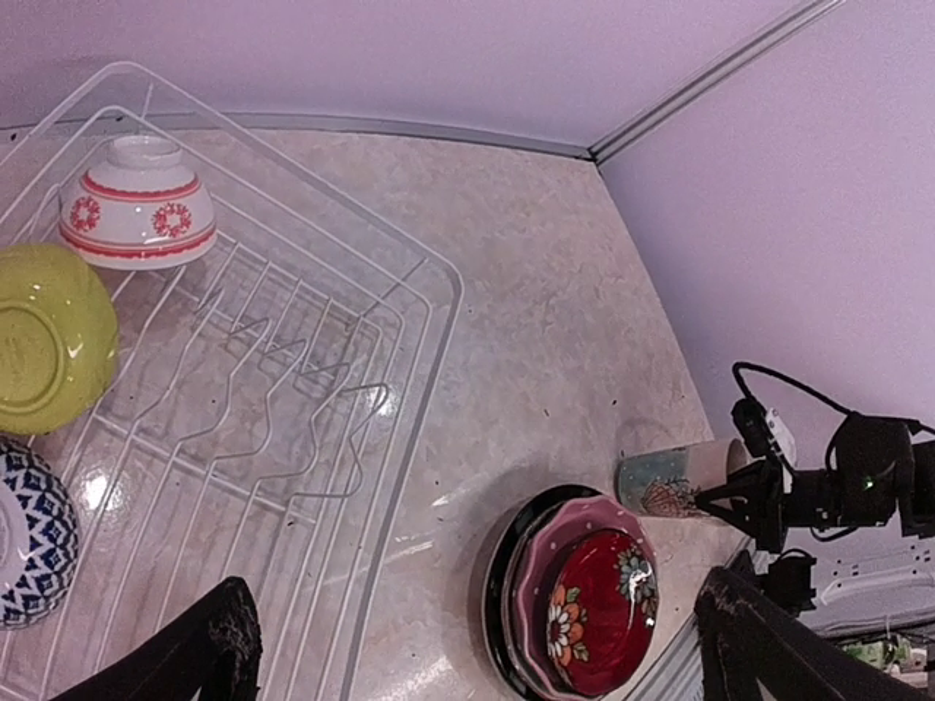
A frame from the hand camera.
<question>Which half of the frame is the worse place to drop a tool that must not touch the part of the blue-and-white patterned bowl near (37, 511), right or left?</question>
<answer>Left</answer>
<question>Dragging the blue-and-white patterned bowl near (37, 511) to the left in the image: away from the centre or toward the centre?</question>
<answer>Away from the centre</answer>
